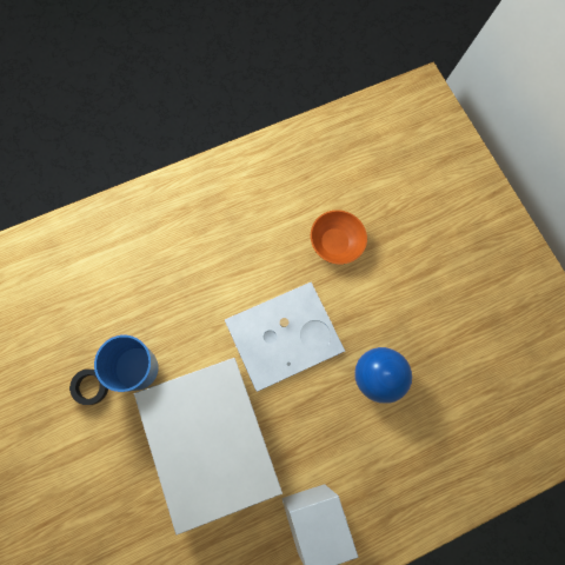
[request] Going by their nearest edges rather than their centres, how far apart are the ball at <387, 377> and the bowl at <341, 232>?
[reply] 4.9 inches
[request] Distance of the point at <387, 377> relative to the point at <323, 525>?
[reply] 7.5 inches
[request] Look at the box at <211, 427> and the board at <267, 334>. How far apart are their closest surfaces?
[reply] 0.5 inches
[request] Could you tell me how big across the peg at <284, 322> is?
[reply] 0.5 inches
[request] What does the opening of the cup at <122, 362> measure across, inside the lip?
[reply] 2.4 inches
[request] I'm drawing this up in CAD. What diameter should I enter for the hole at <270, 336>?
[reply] 0.8 inches
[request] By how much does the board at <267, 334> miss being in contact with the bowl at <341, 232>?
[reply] 1.4 inches
